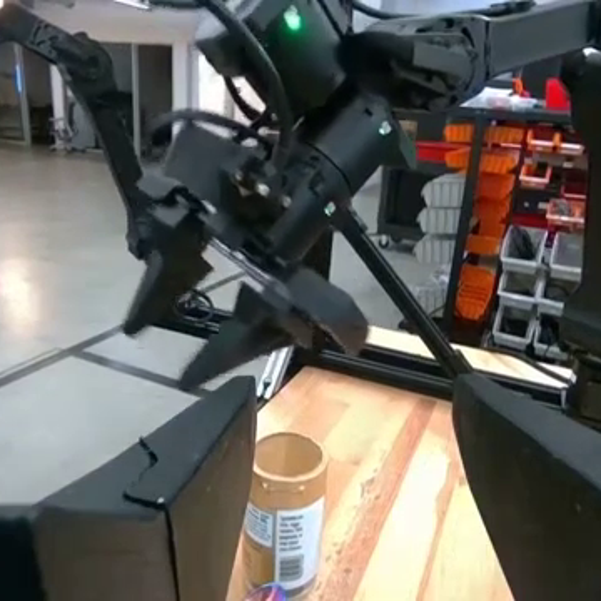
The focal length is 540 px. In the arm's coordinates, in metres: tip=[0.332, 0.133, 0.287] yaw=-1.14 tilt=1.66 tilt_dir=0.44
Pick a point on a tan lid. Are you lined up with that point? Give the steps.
Tan lid: pixel (281, 501)
Spot straight below the gripper: below the picture
Error right in the picture ≈ -0.014 m
Error up in the picture ≈ 0.211 m
Picture right, in the arm's axes = (cos(yaw), sin(yaw)) = (cos(-1.14), sin(-1.14)) = (0.418, -0.909)
Picture up, in the arm's axes = (-sin(yaw), cos(yaw)) = (0.909, 0.418)
Move = error right × picture right + error up × picture up = -0.014 × (0.418, -0.909) + 0.211 × (0.909, 0.418) = (0.186, 0.101) m
Goal = tip + move = (0.332, 0.133) + (0.186, 0.101) = (0.518, 0.234) m
Length of the move = √(0.186² + 0.101²) = 0.212 m
Lined up (within 0.02 m)? 0.212 ≥ 0.02, so no
